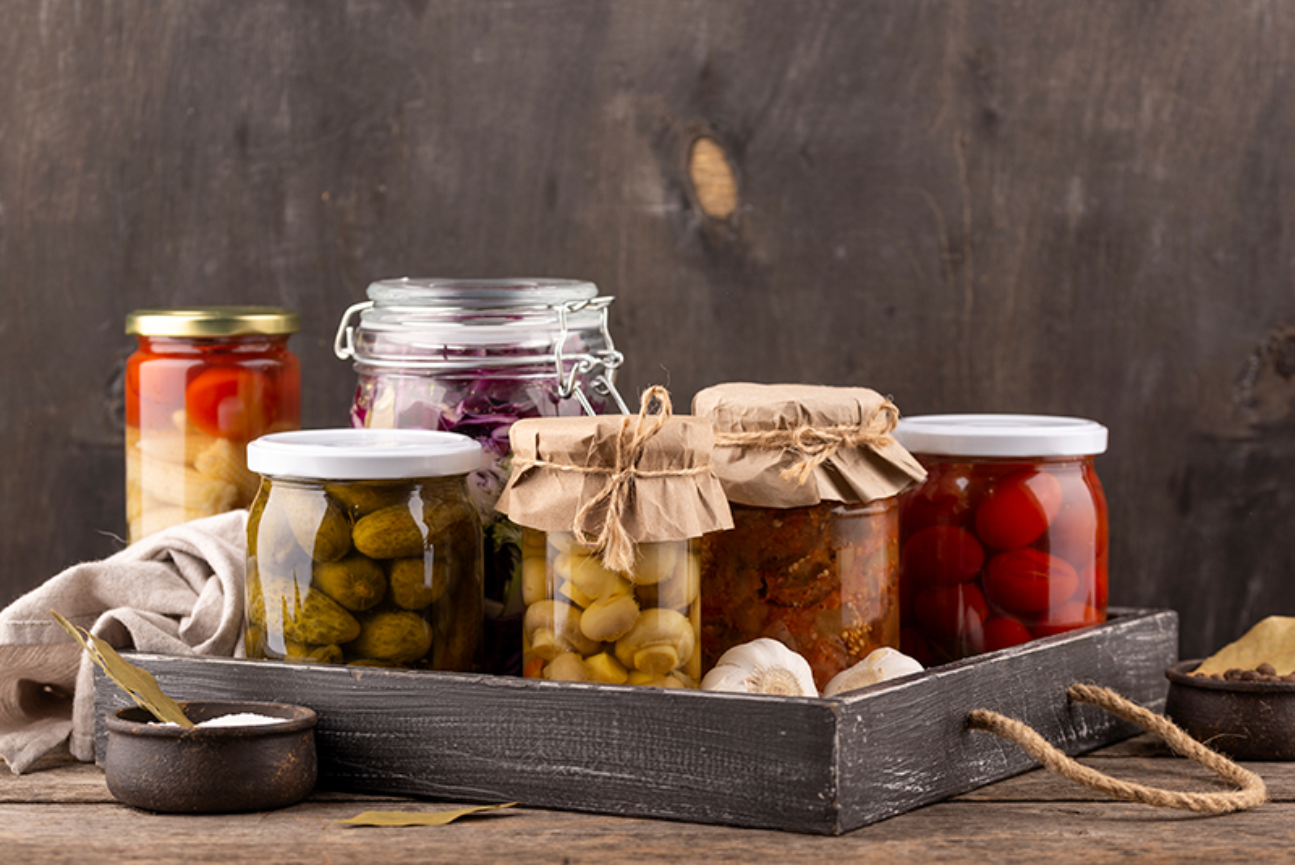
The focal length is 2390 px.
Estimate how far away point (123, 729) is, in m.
0.860
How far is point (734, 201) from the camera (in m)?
1.250
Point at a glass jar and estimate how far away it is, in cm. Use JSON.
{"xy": [481, 389], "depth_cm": 96.5}
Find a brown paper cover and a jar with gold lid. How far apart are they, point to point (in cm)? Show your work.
Brown paper cover: pixel (651, 481), depth: about 86.4 cm
Jar with gold lid: pixel (203, 407), depth: about 102.8 cm
Offset in the image plane: about 19.5 cm
Depth offset = 102.8 - 86.4 = 16.4 cm
Straight-line distance = sqrt(offset in the image plane^2 + depth offset^2) = sqrt(19.5^2 + 16.4^2) = 25.5 cm
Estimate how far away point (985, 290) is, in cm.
125.4
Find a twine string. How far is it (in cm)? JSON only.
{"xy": [1125, 788], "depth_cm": 86.6}
